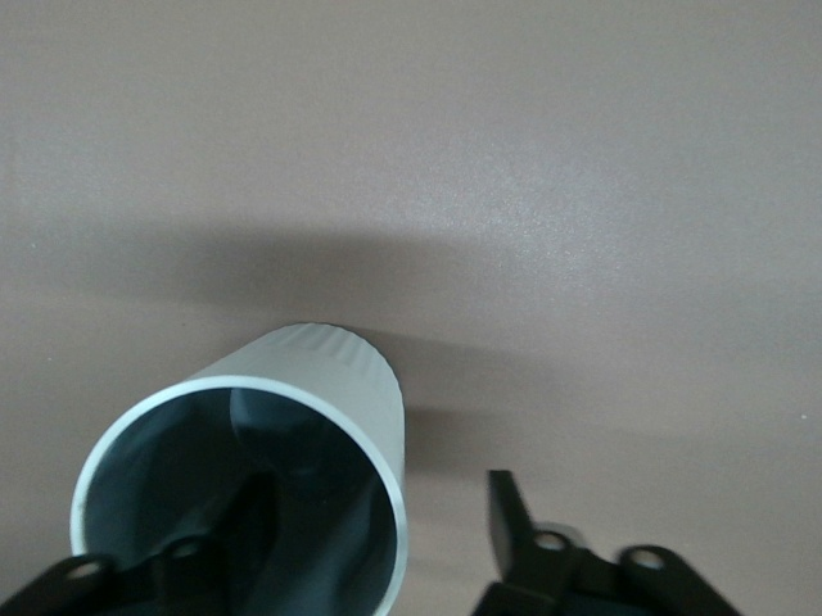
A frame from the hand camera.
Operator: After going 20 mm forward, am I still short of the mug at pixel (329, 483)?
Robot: yes
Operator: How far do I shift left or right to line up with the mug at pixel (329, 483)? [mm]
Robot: 25 mm to the left
